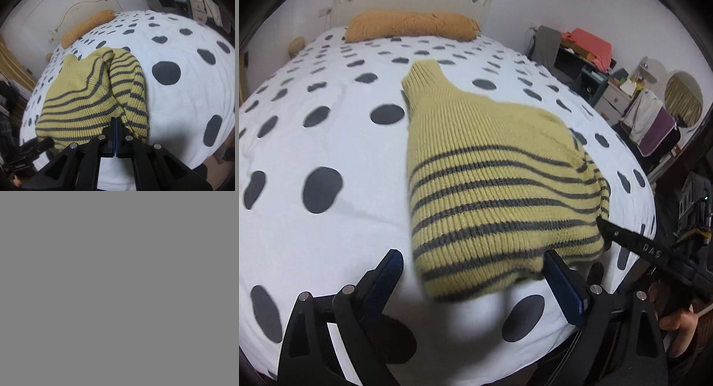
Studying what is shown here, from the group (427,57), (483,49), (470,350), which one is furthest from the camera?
(483,49)

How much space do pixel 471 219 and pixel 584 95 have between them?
1771 mm

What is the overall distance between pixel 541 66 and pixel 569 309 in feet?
3.48

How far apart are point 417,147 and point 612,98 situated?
1.62m

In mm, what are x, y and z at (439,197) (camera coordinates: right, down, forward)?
(-22, -2, 118)

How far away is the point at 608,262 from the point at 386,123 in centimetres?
35.0

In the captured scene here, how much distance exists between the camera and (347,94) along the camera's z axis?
23.4cm

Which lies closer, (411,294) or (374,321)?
(374,321)

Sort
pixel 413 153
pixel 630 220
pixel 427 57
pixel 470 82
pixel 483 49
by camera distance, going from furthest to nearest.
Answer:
pixel 483 49 → pixel 427 57 → pixel 470 82 → pixel 630 220 → pixel 413 153

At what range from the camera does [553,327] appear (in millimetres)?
128

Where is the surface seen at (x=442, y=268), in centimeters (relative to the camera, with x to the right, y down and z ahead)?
(-1.8, 3.9, 9.8)

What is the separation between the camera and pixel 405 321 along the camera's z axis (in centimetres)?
10.6

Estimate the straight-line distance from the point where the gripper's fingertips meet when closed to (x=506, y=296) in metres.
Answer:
0.05

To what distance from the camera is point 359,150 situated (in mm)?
177

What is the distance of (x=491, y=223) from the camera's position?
0.10m

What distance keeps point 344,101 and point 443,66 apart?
27.9cm

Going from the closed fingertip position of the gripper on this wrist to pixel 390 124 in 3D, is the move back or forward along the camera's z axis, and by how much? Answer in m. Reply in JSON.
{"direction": "forward", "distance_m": 0.081}

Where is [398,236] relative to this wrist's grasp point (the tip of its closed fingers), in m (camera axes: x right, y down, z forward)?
(-0.062, -0.004, 0.010)

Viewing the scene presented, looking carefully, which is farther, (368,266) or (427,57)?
(427,57)

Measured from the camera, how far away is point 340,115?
7.90 inches

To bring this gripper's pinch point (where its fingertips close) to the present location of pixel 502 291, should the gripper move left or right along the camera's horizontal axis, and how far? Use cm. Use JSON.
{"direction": "right", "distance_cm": 2.5}

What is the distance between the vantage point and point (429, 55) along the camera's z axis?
1.449ft

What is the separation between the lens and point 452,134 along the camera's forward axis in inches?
5.60

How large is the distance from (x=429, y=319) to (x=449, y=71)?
0.48m

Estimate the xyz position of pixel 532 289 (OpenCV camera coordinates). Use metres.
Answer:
(0.053, 0.081, 0.145)

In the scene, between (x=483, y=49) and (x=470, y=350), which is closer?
(x=470, y=350)

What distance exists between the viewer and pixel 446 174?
0.12m
